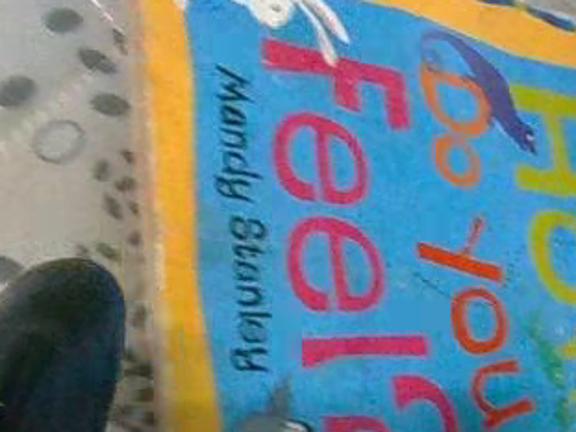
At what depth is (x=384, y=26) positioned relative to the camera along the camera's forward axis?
20.0 cm

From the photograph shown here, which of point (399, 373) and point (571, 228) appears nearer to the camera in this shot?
point (399, 373)

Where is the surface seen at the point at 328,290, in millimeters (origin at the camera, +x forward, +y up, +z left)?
(160, -16, -9)

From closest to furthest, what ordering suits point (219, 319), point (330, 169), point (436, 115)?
1. point (219, 319)
2. point (330, 169)
3. point (436, 115)

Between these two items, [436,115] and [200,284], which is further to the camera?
[436,115]

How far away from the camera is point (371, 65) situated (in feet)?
0.627

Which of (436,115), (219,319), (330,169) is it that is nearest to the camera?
(219,319)

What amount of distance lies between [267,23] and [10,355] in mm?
122

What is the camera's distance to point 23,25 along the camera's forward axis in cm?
15.8

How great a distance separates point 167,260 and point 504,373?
0.091m

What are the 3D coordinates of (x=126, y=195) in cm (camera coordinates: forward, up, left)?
(15.3, 0.4, 3.3)

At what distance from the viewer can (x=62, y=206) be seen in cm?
14.7

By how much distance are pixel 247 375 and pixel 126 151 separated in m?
0.052

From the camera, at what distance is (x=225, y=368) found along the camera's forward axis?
14.3 centimetres

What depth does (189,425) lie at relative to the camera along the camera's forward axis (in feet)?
0.449

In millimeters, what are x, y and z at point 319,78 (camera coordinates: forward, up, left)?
(179, 32, -7)

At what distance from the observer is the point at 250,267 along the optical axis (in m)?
0.153

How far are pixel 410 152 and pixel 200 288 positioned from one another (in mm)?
70

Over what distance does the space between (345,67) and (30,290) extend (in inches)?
4.63

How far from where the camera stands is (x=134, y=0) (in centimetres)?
16.6

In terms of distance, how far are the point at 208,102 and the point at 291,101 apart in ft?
0.068

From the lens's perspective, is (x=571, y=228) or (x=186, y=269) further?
(x=571, y=228)

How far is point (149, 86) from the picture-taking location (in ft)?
0.519
